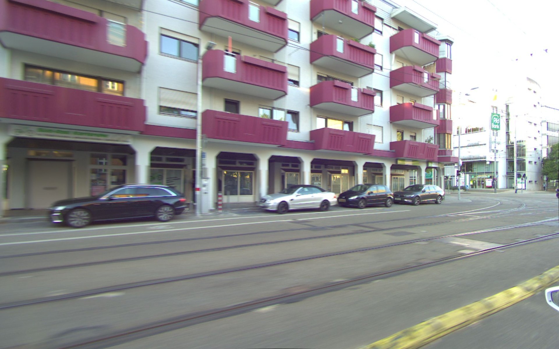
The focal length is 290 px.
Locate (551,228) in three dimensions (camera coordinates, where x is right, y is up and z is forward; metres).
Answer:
(8.80, -1.64, 9.34)

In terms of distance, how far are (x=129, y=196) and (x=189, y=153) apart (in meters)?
7.77

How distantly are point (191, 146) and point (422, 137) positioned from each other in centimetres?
2084

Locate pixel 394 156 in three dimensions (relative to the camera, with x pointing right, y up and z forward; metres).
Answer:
(9.25, 1.56, 23.53)

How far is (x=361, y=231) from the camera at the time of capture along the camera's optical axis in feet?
28.4

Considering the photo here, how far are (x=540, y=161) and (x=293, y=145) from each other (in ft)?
263

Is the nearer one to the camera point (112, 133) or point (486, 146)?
point (112, 133)

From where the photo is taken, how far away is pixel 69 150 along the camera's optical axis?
1494 cm

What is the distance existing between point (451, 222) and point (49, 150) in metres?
18.8

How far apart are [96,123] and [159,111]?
9.97 feet

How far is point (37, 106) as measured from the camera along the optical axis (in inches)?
402

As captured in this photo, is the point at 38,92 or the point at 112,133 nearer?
the point at 38,92

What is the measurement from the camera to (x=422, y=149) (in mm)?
23499

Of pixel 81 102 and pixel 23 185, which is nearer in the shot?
pixel 81 102

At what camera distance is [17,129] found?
10.8 m

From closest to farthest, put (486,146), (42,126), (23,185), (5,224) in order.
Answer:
(5,224)
(42,126)
(23,185)
(486,146)

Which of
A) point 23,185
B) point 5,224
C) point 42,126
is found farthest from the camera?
point 23,185

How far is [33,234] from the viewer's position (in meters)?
8.23

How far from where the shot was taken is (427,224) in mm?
10321

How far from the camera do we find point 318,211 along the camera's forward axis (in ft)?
48.2

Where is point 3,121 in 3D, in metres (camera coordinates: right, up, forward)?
(-10.35, 1.97, 10.67)

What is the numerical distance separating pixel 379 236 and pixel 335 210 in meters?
7.64

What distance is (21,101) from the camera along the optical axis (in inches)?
392
